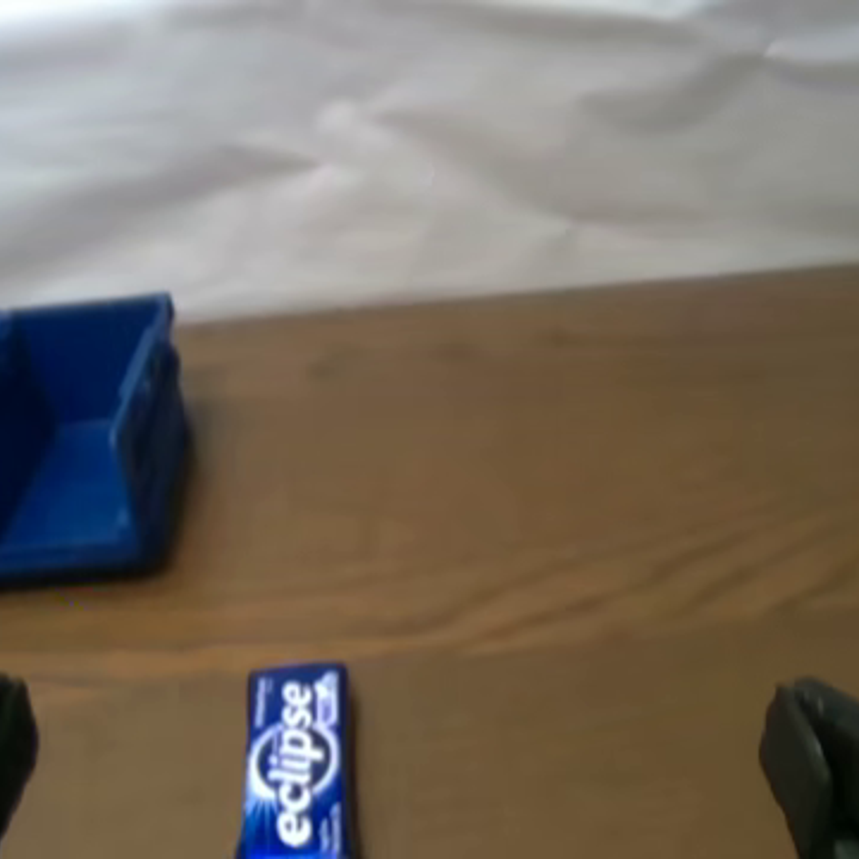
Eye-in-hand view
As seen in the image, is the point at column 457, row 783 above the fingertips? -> No
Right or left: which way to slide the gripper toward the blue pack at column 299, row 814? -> Left
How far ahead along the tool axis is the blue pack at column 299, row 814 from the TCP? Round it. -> 9 cm
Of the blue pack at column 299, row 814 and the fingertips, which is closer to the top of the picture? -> The fingertips
